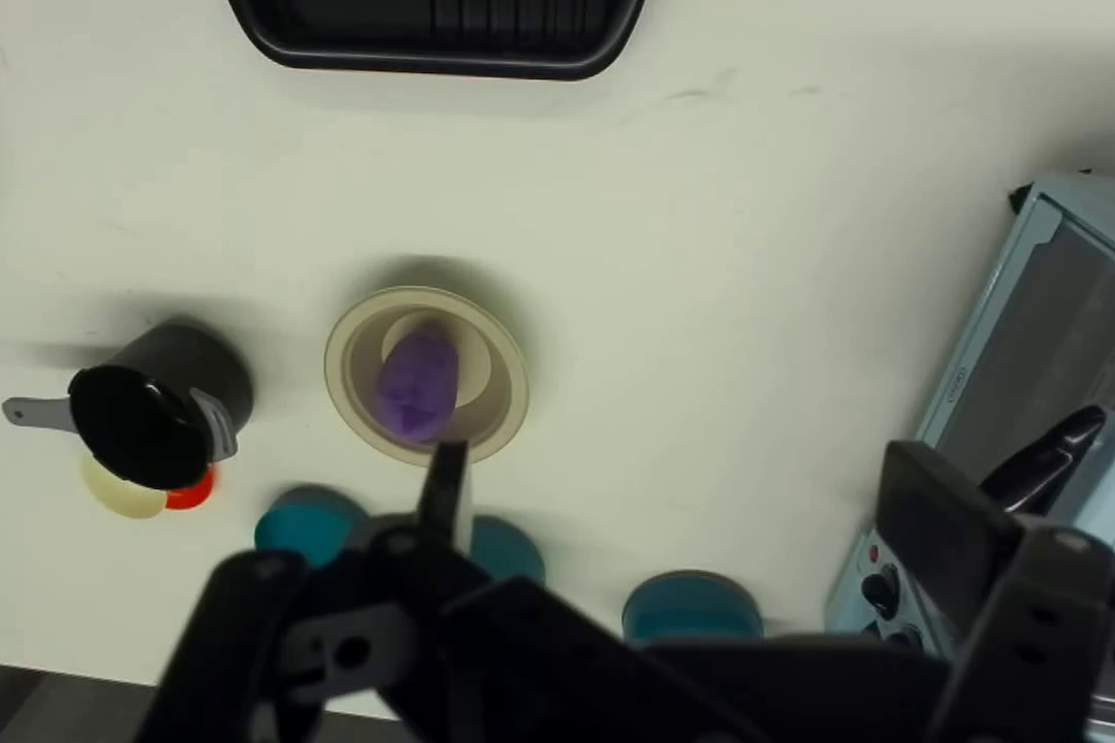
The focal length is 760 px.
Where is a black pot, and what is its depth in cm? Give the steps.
Position in the image: (154, 409)
Edges: (110, 360), (174, 488)
Apparent size = sqrt((174 - 110)**2 + (488 - 360)**2) = 143 px
Physical size ~ 11.1 cm
Distance from the camera = focal length * physical size / apparent size = 760 * 11.1 / 143 = 59.0 cm
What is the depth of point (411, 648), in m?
0.115
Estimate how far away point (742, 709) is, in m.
0.084
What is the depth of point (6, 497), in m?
0.744
